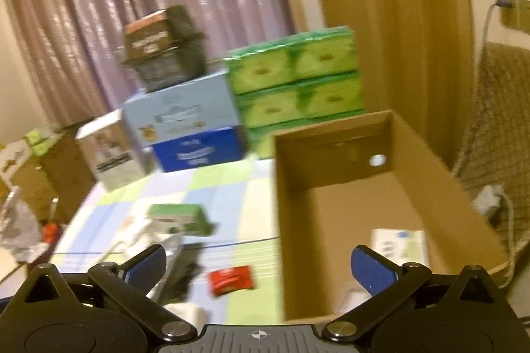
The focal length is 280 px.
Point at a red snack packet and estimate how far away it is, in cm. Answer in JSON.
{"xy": [226, 280], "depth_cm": 39.4}
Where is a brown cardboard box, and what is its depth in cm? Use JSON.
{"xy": [331, 195], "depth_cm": 50.4}
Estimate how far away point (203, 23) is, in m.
1.40
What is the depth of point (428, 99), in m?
0.77
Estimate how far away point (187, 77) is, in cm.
59.2
